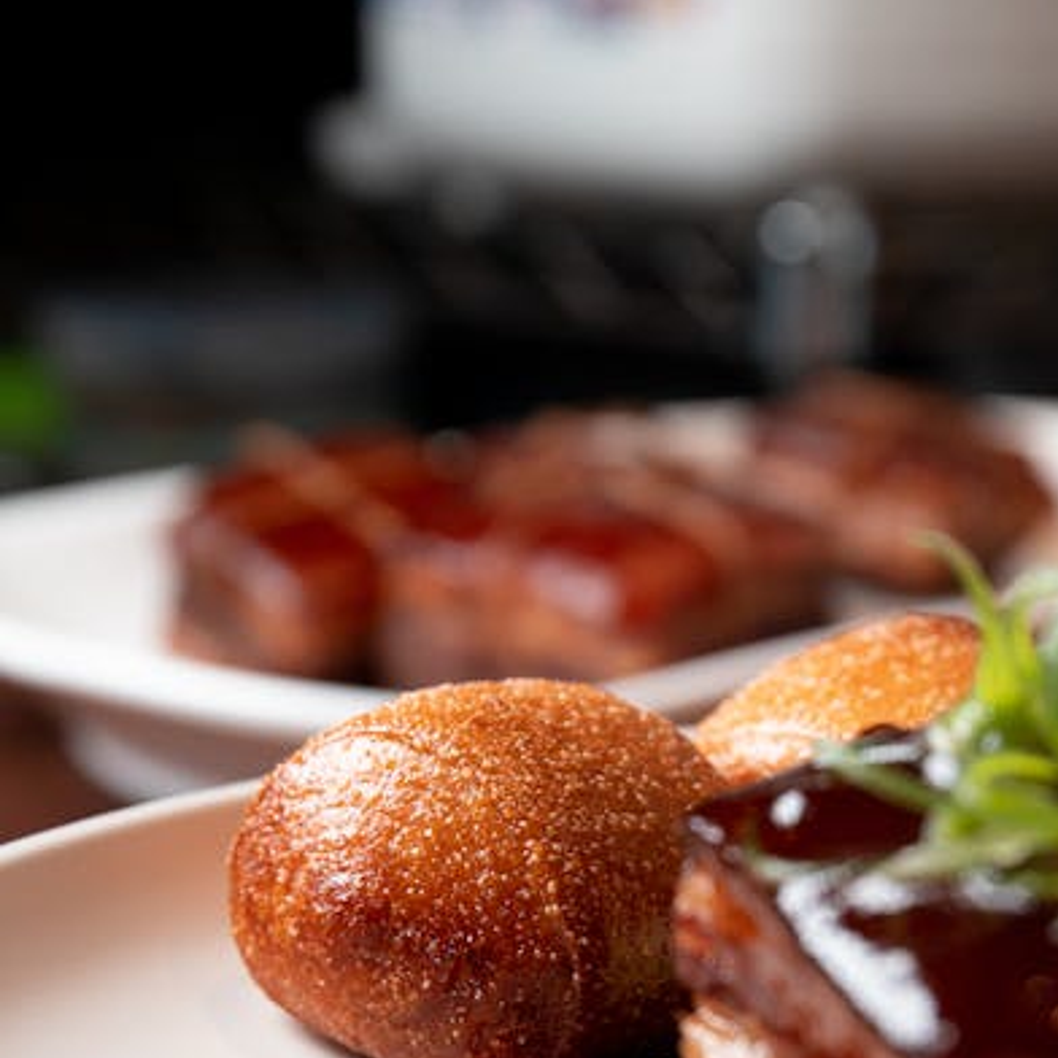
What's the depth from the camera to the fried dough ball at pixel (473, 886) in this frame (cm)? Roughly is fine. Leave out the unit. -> 40
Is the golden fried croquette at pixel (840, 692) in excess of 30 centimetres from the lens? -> Yes.
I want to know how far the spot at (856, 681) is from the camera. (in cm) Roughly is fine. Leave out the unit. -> 43
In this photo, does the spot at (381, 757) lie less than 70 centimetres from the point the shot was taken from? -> Yes.
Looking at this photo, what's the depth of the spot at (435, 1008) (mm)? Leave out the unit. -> 399
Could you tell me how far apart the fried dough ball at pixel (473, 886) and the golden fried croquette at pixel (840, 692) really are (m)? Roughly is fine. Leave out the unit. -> 0.05
